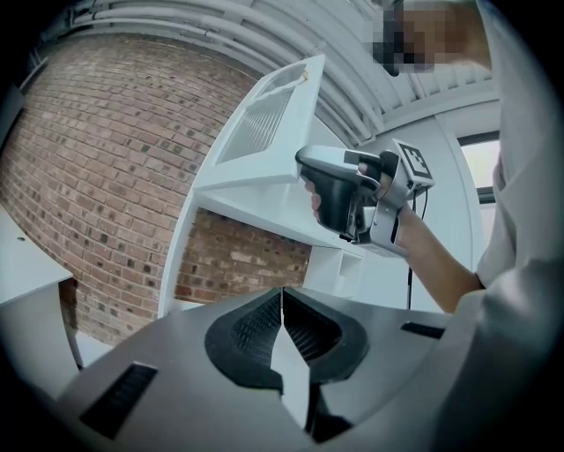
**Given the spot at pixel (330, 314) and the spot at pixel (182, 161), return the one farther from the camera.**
the spot at pixel (182, 161)

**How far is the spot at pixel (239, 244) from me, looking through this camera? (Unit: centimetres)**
68.4 cm

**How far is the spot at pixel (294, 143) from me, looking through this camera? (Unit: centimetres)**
16.9 cm

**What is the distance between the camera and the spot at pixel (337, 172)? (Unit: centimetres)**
14.7 cm

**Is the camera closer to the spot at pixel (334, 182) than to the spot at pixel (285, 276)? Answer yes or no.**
yes

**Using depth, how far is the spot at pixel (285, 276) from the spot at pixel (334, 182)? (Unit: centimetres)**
77.7 cm

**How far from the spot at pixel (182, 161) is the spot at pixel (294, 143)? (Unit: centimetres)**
65.7 cm

